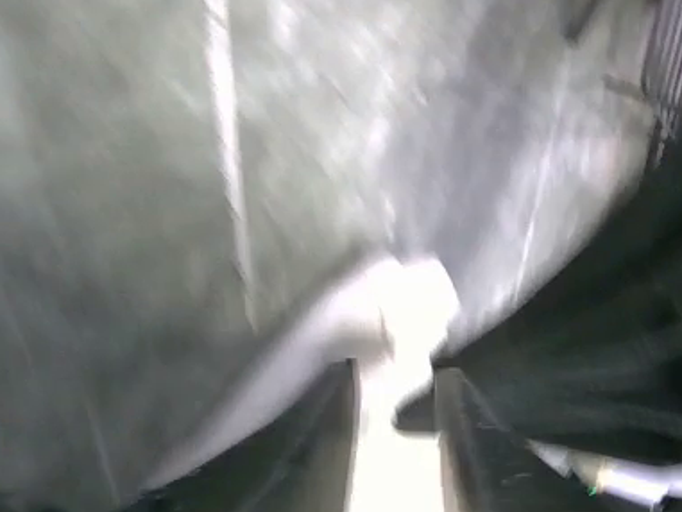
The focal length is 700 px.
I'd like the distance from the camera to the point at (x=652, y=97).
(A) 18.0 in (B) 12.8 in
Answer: (A)
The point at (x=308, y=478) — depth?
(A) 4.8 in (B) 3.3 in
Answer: (A)
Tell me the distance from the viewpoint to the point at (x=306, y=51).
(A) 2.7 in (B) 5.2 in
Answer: (B)
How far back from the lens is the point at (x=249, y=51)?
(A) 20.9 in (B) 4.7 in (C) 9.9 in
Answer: (B)
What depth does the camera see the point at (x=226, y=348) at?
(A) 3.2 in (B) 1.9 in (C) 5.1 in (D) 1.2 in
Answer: (C)
